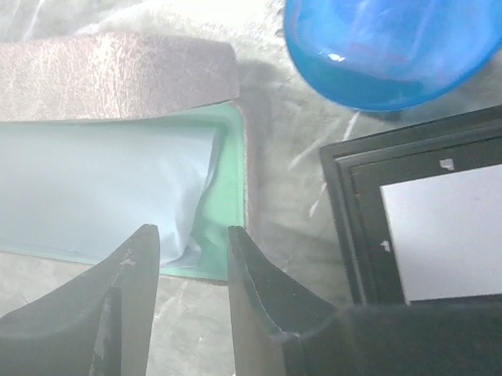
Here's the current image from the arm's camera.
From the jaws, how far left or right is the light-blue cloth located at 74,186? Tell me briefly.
Close to 1.9 inches to the left.
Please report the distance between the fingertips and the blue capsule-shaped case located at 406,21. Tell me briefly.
About 3.5 inches straight-line.
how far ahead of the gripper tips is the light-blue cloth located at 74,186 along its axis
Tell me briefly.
1.2 inches from the fingertips.
